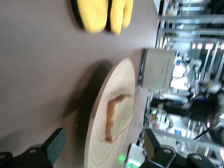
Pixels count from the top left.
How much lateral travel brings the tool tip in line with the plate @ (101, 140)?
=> 1.8 cm left
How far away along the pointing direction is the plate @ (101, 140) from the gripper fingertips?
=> 16.6 cm
